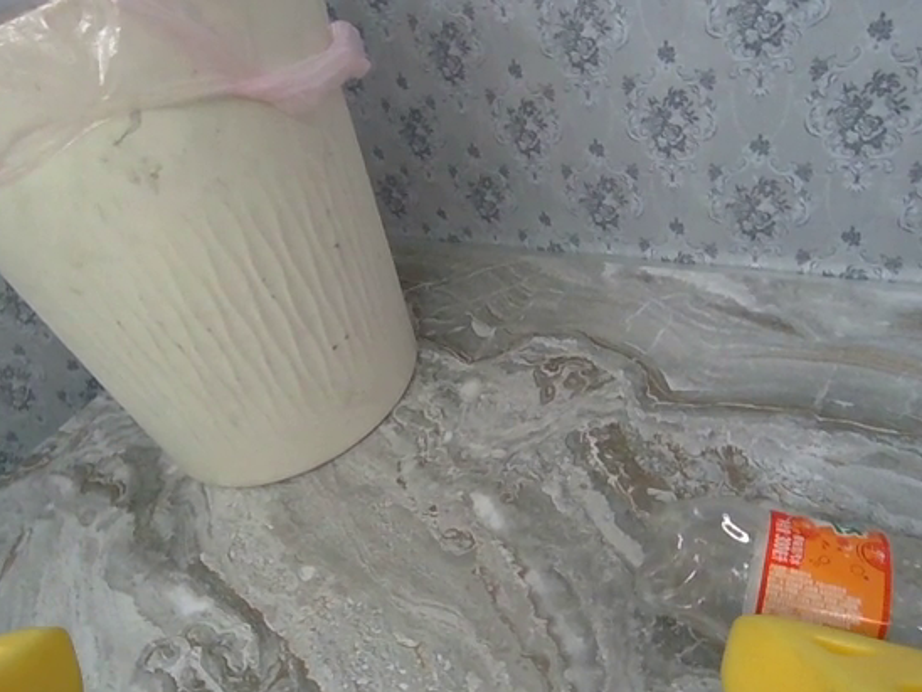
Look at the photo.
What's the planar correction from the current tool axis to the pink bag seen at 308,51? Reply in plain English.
The in-plane displacement from the gripper axis to the pink bag seen at 308,51 amounts to 1.7 in to the left and 3.7 in up.
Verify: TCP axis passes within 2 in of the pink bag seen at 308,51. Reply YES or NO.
NO
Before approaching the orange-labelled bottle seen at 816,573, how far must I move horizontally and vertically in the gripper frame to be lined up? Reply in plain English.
It's 6.3 in to the right and 3.6 in down.
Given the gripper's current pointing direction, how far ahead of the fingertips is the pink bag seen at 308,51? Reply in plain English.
Close to 12.5 in.
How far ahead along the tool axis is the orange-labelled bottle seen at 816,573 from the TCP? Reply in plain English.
It's 4.9 in.
